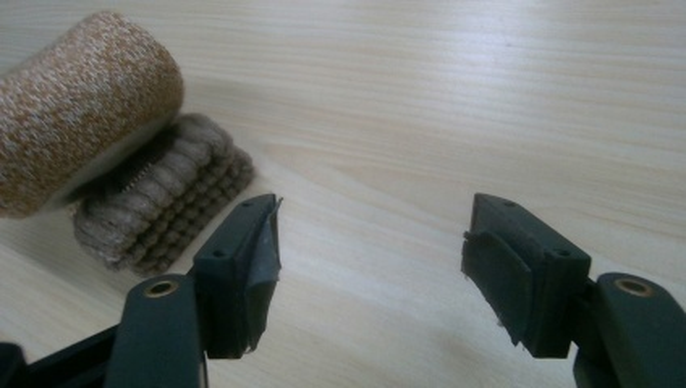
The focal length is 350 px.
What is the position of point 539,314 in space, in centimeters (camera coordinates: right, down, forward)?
(3.7, 2.3, 6.6)

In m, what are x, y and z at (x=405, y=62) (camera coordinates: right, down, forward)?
(0.041, -0.086, 0.230)

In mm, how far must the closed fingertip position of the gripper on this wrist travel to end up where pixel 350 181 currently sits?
76

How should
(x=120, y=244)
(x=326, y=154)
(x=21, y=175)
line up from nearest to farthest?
(x=21, y=175) → (x=120, y=244) → (x=326, y=154)

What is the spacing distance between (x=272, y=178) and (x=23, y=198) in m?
0.108

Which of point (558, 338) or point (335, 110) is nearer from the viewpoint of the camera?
point (558, 338)

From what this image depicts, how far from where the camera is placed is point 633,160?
0.161 meters

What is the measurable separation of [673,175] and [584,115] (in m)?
0.047

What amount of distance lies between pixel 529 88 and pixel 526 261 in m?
0.162

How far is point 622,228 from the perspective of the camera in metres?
0.146

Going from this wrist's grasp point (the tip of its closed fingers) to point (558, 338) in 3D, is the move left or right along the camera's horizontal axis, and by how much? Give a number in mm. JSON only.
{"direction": "right", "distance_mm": 32}

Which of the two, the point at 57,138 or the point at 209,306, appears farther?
the point at 57,138

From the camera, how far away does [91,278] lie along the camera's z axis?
19.2 cm

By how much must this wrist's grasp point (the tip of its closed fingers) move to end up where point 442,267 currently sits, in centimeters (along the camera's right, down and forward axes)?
(3.5, 2.6, 4.1)

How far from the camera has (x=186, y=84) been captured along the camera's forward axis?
0.876 feet

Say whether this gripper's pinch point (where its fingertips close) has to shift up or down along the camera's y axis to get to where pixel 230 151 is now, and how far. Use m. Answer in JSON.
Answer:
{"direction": "up", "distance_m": 0.029}

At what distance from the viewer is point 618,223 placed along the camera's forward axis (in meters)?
0.148

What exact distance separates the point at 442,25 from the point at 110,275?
0.258m

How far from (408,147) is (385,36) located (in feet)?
0.339

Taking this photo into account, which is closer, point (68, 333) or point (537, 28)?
point (68, 333)

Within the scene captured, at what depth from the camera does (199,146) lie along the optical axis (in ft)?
0.582

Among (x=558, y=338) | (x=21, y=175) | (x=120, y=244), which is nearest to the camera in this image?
(x=558, y=338)

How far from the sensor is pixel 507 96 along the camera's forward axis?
197 mm

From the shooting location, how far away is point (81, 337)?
174 mm

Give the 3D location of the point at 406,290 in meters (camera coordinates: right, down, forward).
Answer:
(0.028, 0.042, 0.152)

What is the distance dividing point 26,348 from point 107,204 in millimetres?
87

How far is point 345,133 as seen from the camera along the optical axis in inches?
8.13
